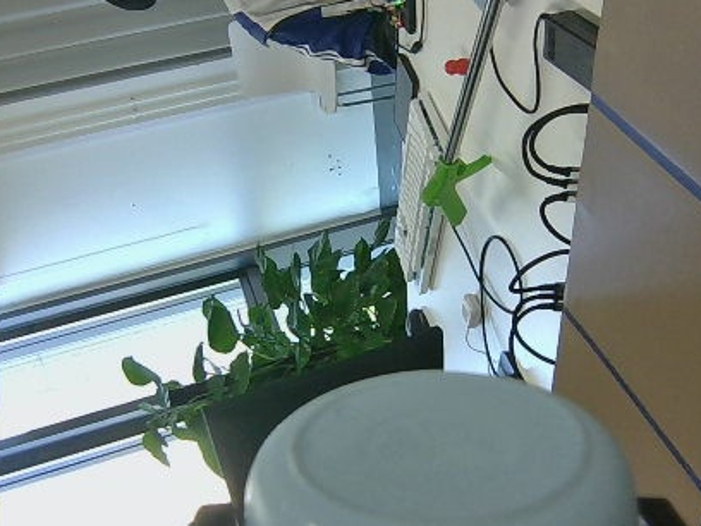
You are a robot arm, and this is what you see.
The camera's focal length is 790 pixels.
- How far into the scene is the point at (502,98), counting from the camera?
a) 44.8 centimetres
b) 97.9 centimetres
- b) 97.9 centimetres
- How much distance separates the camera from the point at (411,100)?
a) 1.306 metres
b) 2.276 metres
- a) 1.306 metres
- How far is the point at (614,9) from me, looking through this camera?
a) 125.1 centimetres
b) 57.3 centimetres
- b) 57.3 centimetres
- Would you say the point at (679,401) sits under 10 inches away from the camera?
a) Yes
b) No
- b) No
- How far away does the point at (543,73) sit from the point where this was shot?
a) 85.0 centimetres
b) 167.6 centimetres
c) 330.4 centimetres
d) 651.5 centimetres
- a) 85.0 centimetres
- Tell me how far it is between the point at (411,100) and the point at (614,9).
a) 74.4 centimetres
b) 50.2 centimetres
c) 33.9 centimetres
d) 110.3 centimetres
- a) 74.4 centimetres
